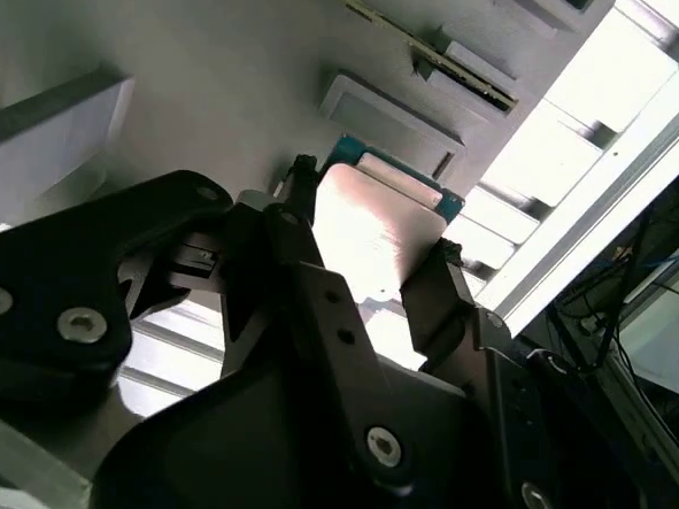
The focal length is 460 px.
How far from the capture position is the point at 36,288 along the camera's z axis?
6.4 cm

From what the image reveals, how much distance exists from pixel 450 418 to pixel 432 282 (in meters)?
0.063

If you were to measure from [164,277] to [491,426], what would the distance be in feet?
0.235

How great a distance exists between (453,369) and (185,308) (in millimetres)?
174

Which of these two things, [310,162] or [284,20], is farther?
[284,20]

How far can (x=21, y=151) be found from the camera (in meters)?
0.121

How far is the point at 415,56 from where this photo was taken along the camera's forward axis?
16.9 centimetres

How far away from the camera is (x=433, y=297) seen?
0.452ft

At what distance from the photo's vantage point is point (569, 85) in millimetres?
181

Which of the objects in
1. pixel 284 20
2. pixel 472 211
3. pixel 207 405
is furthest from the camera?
pixel 472 211

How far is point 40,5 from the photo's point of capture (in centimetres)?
16.1

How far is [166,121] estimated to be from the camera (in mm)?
183

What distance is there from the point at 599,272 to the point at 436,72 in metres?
1.170

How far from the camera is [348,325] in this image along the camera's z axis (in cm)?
8.2

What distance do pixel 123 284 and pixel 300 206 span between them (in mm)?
49

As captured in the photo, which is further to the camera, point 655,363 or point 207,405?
point 655,363

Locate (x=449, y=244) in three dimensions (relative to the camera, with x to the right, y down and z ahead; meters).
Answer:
(0.035, -0.003, 0.147)

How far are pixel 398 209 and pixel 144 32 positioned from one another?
0.115 meters

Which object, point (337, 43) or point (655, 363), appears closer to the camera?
point (337, 43)

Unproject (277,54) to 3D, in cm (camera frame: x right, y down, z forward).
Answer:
(-2.3, -7.5, 16.9)

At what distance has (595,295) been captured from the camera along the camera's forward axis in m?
1.203

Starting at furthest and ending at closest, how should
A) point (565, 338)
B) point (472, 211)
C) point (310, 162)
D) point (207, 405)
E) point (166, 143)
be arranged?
1. point (565, 338)
2. point (472, 211)
3. point (166, 143)
4. point (310, 162)
5. point (207, 405)

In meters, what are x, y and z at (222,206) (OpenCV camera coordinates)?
(-0.027, -0.011, 0.104)
